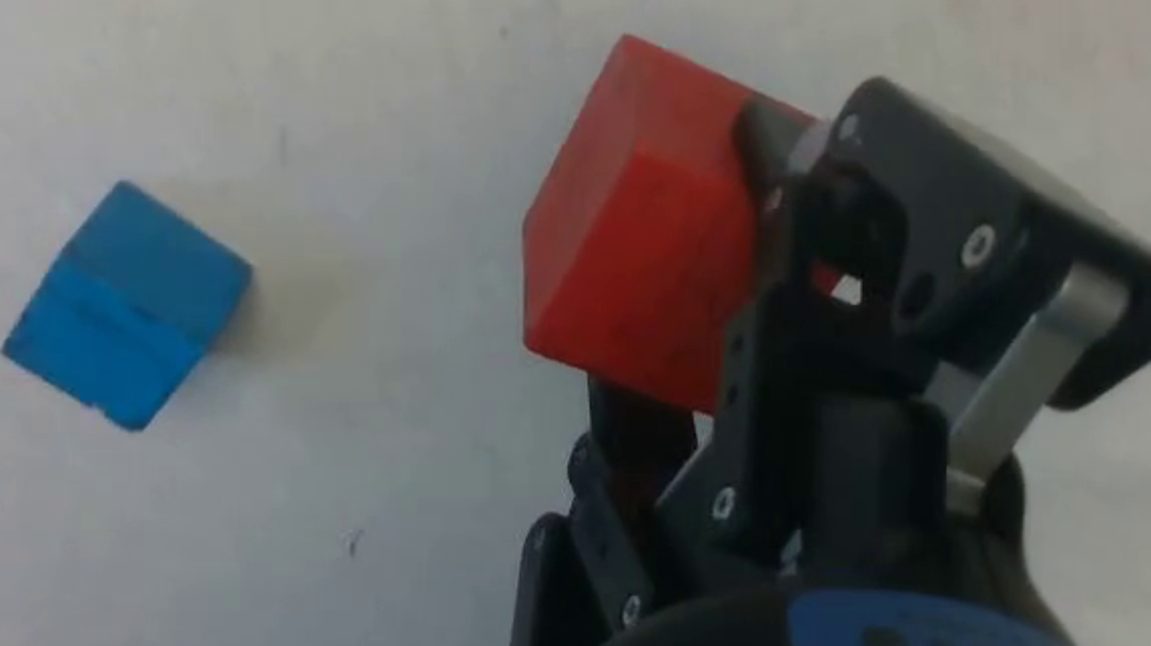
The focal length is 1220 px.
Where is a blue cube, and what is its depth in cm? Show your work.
Location: (141, 291)
Endpoints: (71, 394), (187, 223)
Size in pixels = √((187 − 71)² + (394 − 223)²) = 207 px
True size ≈ 6.7 cm
Depth = focal length × true size / size in pixels = 1220 × 6.7 / 207 = 39.5 cm
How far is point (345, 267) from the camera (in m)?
0.414
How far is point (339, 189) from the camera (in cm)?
39.6
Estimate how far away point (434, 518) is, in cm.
48.1
